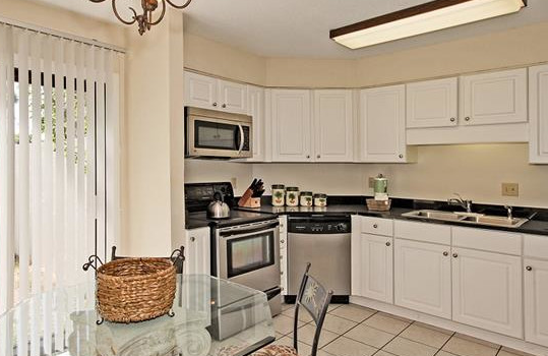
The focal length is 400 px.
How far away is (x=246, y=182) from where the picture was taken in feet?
14.4

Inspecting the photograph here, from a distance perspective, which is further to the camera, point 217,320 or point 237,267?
point 237,267

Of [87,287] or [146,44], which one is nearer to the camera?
[87,287]

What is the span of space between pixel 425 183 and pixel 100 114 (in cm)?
312

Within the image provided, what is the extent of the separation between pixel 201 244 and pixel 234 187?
3.77 ft

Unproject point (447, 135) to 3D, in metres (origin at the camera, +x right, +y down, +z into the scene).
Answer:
(1.56, -0.39, 3.71)

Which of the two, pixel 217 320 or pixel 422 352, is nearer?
pixel 217 320

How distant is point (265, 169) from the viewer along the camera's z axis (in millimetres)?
4488

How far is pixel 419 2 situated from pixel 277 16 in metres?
1.01

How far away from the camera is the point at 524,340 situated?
309 cm

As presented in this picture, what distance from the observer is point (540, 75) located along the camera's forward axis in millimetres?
3231

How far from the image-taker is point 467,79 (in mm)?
3585

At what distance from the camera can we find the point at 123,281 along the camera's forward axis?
1.55 meters

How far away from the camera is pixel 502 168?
12.2ft

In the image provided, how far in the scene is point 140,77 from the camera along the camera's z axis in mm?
3048

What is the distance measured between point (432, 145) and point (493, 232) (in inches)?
46.9

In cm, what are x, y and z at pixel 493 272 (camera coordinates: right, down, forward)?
(163, 69, 318)

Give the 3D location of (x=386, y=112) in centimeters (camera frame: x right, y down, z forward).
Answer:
(112, -66, 406)

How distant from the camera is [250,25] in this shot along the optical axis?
320cm

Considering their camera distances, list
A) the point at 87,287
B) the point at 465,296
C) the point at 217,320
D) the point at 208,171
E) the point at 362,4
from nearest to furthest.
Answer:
the point at 217,320 → the point at 87,287 → the point at 362,4 → the point at 465,296 → the point at 208,171

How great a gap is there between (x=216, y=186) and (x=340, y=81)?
173 cm

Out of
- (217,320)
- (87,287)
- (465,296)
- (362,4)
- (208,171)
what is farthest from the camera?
(208,171)

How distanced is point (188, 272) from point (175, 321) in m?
1.40
